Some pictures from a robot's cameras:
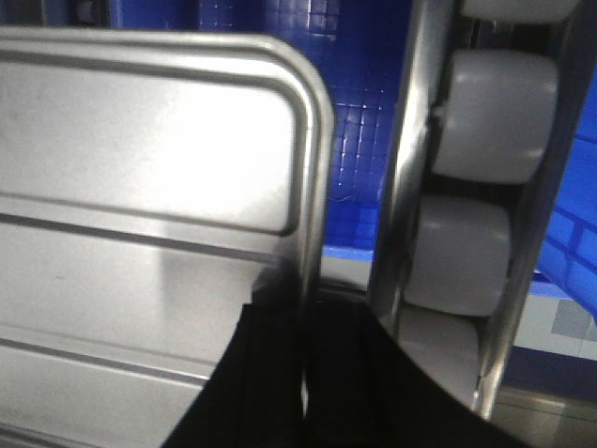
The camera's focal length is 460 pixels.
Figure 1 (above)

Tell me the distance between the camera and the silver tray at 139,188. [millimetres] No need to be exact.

113 mm

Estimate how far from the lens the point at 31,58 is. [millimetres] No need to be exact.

107 mm

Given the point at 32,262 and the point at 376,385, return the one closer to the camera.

the point at 376,385

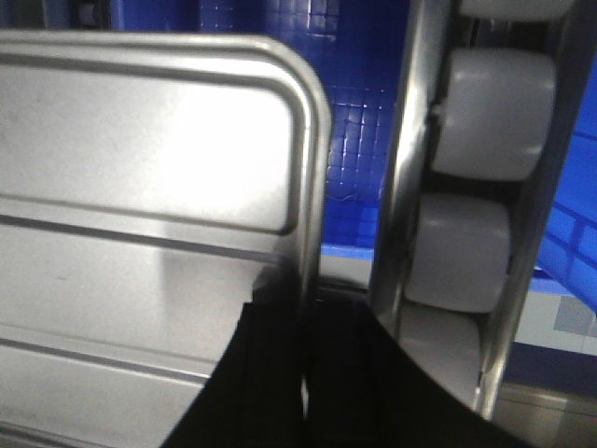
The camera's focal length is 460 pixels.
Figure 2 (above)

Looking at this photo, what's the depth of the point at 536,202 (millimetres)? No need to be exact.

112 mm

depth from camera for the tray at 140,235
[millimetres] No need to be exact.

120 mm

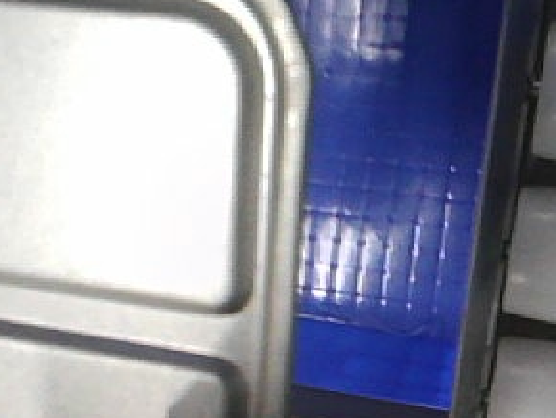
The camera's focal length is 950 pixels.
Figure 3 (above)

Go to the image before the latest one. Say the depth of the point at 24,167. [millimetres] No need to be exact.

119 mm

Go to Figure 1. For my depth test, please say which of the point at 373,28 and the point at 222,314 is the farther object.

the point at 373,28

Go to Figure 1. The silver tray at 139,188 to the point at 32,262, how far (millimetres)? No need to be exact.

44 mm

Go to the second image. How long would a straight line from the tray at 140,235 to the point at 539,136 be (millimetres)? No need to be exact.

97 mm

